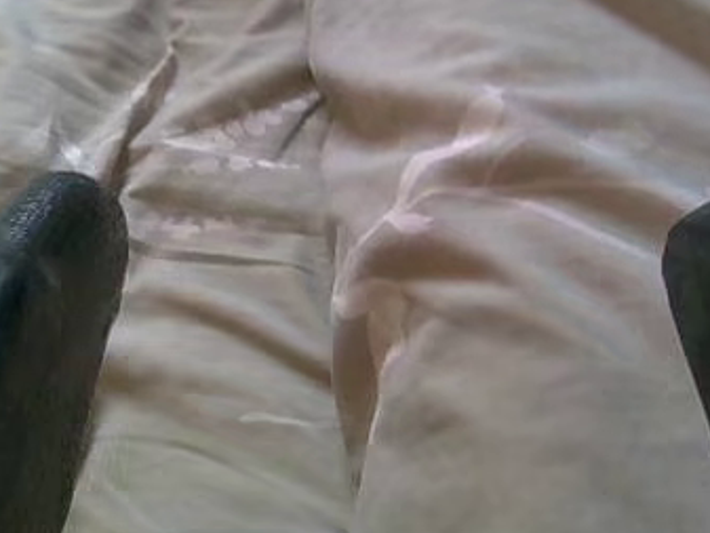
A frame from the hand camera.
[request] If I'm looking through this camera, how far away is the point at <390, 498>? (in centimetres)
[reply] about 27.7 centimetres
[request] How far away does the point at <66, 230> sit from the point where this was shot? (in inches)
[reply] about 3.4 inches
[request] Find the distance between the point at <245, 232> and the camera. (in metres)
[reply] about 0.400 metres
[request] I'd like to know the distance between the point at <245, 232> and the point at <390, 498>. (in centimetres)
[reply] about 16.6 centimetres
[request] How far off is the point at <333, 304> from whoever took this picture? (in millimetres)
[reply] about 354 millimetres
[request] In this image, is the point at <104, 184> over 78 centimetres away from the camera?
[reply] no
